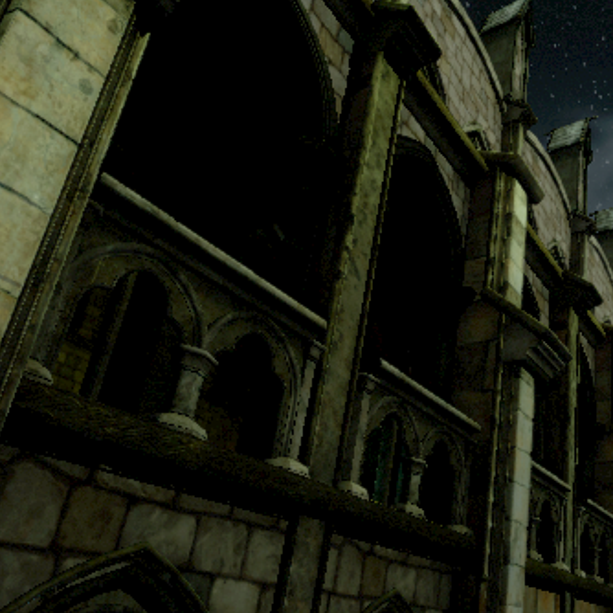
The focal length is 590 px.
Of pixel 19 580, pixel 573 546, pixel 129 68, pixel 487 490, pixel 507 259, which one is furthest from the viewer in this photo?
pixel 573 546

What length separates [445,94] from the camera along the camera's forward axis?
590 inches

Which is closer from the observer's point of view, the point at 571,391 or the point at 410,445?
the point at 410,445

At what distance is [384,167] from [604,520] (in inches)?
317

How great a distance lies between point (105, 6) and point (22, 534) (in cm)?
288

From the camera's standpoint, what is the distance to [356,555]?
16.4 ft

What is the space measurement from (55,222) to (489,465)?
5238mm

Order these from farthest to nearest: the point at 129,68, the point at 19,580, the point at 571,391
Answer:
the point at 571,391, the point at 129,68, the point at 19,580

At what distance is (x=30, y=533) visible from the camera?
3166 mm

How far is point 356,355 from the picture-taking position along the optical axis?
542 cm

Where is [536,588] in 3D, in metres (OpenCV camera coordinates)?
(3.26, 3.98, 7.59)

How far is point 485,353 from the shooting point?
24.1ft

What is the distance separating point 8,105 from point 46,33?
48cm

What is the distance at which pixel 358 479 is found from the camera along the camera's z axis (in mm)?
5171

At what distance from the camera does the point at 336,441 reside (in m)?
5.03

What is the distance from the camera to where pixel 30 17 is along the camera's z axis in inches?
127

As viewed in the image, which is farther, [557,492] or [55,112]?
[557,492]

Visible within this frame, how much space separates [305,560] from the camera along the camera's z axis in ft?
14.8

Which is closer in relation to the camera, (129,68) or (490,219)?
(129,68)

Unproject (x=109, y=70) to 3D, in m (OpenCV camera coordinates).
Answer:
(-1.07, -1.28, 3.59)

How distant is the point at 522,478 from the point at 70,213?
5.64 m

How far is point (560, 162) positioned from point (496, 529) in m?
20.2

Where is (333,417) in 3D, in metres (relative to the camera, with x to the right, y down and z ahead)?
(0.25, 0.99, 5.06)
